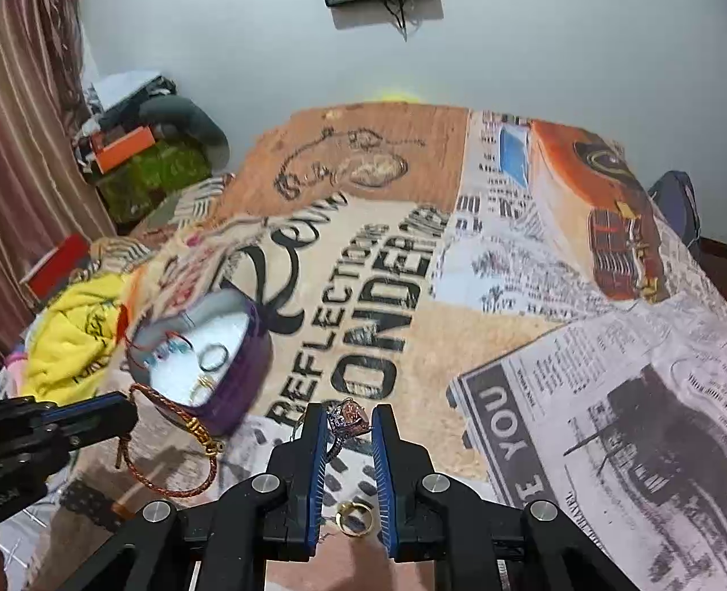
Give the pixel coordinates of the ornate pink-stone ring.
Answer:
(349, 417)

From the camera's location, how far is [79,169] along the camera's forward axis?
50.87 inches

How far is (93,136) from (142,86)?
33.9cm

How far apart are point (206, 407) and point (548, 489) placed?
19.5 cm

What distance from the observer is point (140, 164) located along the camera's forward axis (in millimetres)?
1255

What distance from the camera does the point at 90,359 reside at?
15.56 inches

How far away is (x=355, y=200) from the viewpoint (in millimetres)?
450

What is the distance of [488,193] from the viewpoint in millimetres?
474

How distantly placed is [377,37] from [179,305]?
1.307m

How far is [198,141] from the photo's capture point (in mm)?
1511

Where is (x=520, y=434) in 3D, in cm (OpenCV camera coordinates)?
(8.9, 7.5, 17.2)

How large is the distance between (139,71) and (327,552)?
1974 millimetres

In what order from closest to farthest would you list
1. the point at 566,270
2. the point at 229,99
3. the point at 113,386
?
the point at 113,386
the point at 566,270
the point at 229,99

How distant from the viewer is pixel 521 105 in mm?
1106

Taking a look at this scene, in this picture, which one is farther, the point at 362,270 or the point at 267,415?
the point at 362,270

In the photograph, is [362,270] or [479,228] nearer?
[362,270]

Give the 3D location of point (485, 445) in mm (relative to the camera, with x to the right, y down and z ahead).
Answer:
(68, 80, 173)

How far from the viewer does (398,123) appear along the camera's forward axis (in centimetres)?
65.2
